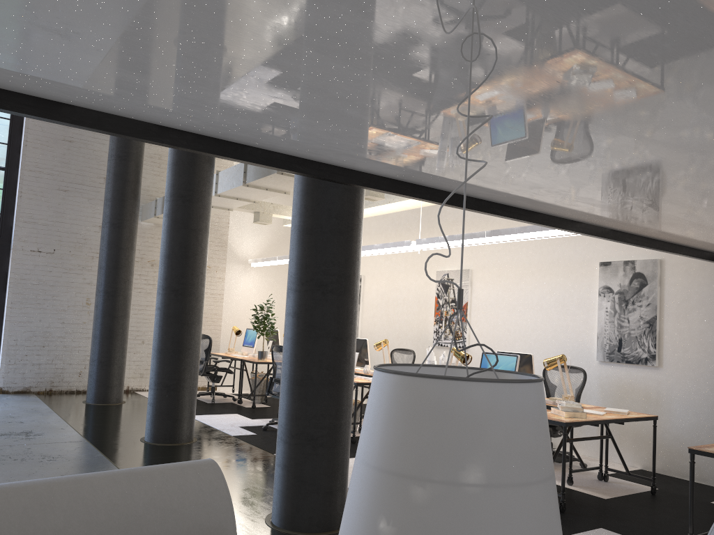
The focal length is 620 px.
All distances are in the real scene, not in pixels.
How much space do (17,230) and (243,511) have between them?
7.49 metres

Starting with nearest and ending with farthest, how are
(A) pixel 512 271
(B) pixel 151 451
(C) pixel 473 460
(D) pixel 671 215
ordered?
(C) pixel 473 460 → (D) pixel 671 215 → (B) pixel 151 451 → (A) pixel 512 271

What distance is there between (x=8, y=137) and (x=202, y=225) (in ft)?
17.4

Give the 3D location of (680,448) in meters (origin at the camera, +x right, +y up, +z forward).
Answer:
(3.40, -1.80, 6.51)

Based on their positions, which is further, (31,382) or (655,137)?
(31,382)

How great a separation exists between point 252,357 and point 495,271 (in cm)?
430

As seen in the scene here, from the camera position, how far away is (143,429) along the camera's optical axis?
24.5 ft

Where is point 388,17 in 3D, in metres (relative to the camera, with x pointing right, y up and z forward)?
(0.09, 0.73, 1.75)

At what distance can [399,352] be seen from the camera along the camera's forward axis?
31.5 ft

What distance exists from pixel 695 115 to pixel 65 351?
10.2 metres

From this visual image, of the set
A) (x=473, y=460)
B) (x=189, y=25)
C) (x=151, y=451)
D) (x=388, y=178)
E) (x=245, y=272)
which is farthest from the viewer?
(x=245, y=272)

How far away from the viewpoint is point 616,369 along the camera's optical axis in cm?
718

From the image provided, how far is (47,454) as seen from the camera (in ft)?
19.4

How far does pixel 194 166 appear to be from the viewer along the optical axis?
693cm

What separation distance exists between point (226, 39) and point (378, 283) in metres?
9.26

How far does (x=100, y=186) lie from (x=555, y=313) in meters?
7.73

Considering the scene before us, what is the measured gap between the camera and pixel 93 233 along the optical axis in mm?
10547

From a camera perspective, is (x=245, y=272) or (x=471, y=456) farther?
(x=245, y=272)

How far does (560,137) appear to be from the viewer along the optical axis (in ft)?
8.90

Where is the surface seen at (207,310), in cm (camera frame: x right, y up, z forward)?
(-282, -63, 1166)

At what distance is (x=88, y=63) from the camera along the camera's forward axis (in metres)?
2.19

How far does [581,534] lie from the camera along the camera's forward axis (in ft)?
14.6

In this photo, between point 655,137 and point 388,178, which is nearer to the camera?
point 655,137
